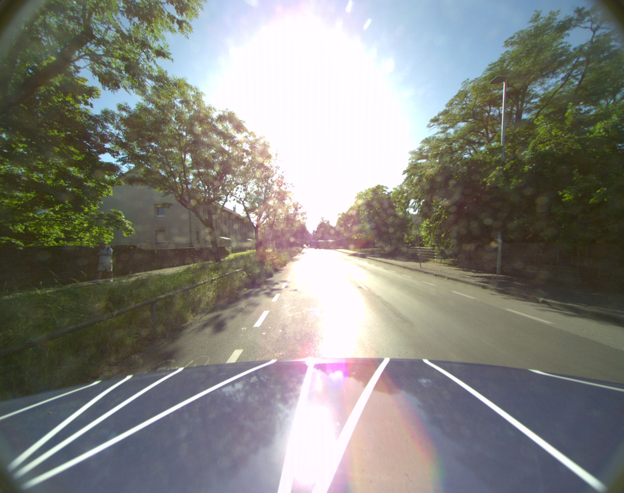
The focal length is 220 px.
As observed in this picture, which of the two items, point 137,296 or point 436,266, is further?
point 436,266

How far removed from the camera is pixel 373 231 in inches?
1111

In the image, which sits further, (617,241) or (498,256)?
(498,256)

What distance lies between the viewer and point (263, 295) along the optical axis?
24.7 ft

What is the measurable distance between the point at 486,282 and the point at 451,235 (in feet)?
13.7

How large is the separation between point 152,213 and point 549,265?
97.7 feet

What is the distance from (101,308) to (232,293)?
12.1 ft

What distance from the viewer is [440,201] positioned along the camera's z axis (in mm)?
14001

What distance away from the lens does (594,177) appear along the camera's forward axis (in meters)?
6.59

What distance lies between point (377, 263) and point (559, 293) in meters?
11.7

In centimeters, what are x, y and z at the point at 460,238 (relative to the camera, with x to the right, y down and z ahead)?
(725, -51, 1080)

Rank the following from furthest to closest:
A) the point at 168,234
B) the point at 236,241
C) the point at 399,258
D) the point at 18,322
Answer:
1. the point at 236,241
2. the point at 168,234
3. the point at 399,258
4. the point at 18,322

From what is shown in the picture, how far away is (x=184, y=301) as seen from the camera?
5.45 meters

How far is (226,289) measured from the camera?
726 centimetres

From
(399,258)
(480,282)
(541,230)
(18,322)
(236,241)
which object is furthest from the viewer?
(236,241)

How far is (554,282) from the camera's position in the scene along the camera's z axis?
7775 millimetres

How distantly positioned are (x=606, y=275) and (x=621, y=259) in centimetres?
64

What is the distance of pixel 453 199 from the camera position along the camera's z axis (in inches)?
457

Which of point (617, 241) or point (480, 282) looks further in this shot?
point (480, 282)

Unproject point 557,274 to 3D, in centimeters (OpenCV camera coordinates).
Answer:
(857, 88, 768)

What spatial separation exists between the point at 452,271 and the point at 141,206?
28.3 metres

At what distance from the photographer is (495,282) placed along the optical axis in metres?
8.94

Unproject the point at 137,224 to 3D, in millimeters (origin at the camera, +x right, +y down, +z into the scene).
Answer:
(-18275, -2575, 22812)
